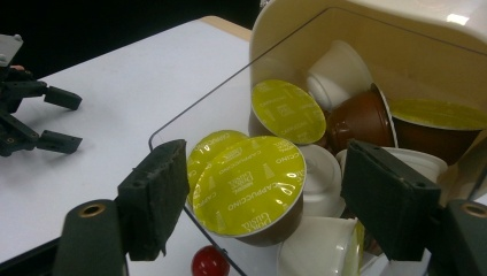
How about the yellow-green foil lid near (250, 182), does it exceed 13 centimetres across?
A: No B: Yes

A

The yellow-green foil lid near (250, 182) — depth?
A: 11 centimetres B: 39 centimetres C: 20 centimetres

A

